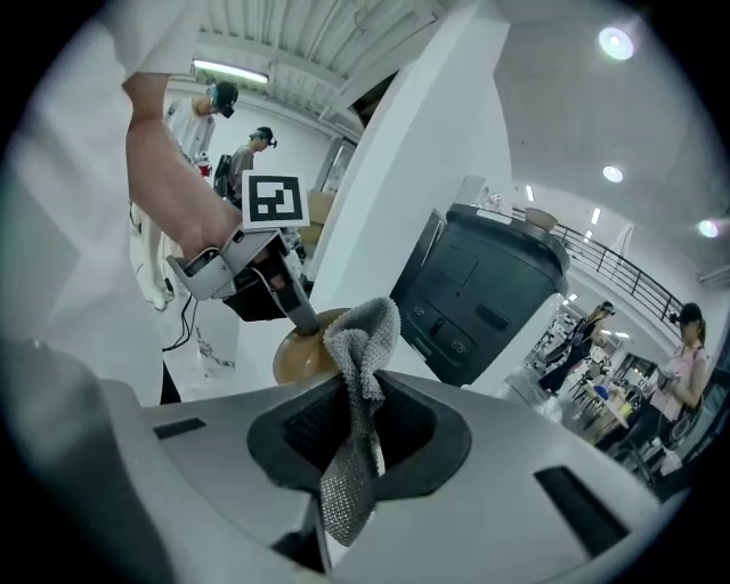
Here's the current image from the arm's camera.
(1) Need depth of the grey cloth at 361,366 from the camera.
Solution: 96 mm
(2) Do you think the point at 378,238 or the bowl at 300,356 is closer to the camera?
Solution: the bowl at 300,356
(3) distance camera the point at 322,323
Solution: 208 mm
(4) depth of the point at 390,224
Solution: 536 mm
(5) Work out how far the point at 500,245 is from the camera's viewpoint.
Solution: 507 mm
